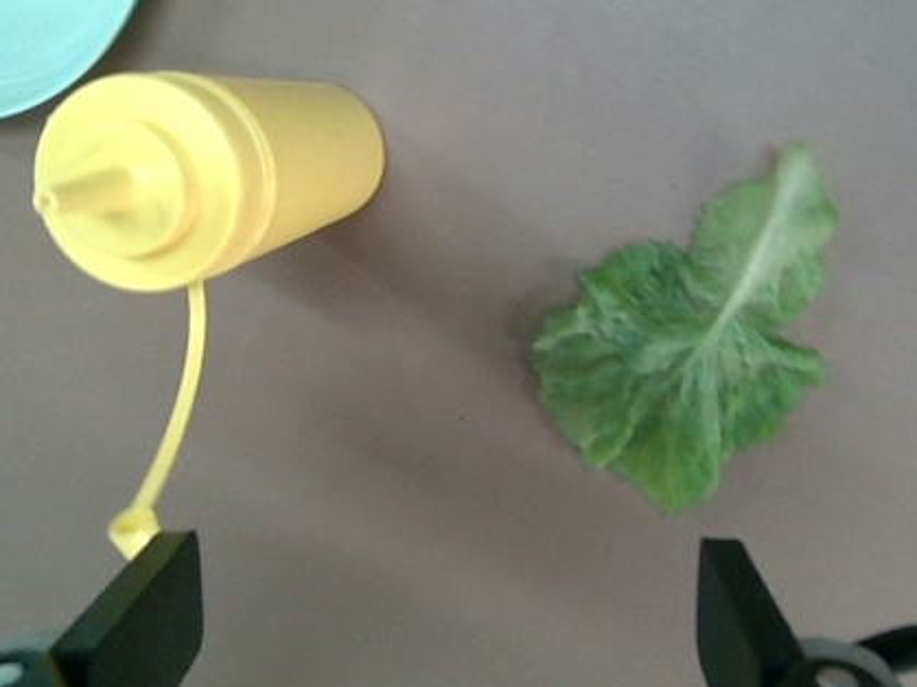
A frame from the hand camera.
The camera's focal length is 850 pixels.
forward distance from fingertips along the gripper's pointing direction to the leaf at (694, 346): 214 millimeters
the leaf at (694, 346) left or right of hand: right
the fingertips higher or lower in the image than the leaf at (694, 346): lower
